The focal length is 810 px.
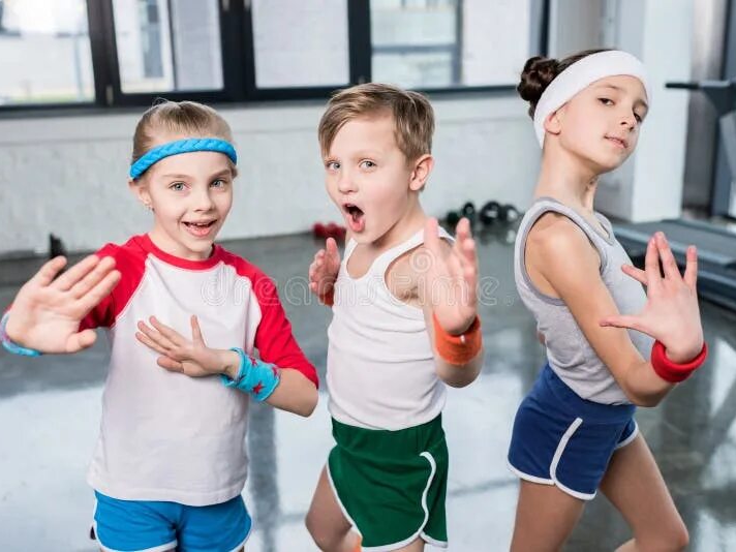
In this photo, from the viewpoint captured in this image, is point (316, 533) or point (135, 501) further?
point (316, 533)

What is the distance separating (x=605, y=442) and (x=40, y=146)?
4771 millimetres

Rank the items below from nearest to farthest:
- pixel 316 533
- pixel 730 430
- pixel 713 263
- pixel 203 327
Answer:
pixel 203 327
pixel 316 533
pixel 730 430
pixel 713 263

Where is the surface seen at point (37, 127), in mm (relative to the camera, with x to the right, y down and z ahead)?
(-2172, -975, 5328)

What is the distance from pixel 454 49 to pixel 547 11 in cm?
79

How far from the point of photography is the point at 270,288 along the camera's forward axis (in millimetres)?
1481

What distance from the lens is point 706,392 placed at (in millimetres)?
3134

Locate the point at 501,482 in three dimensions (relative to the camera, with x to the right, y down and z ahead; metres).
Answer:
(0.41, 0.64, 2.52)

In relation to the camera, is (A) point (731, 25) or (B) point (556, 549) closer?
(B) point (556, 549)

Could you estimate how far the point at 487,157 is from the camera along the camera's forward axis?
636 centimetres

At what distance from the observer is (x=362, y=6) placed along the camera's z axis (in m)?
5.79

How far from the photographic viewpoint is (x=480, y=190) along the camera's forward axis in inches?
252

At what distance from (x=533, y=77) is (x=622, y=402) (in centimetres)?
67

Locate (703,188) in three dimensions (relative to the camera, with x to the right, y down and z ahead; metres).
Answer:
(2.54, -0.66, 6.19)

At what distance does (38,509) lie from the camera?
2.39 m

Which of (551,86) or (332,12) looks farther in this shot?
(332,12)

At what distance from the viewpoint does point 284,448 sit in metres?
2.75

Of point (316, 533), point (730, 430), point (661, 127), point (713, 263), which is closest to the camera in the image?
point (316, 533)

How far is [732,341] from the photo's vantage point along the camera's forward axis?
12.0 feet

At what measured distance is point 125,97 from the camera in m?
5.51

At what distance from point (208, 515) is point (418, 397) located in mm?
428

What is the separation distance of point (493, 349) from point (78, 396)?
1764 millimetres

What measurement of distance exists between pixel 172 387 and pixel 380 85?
25.7 inches
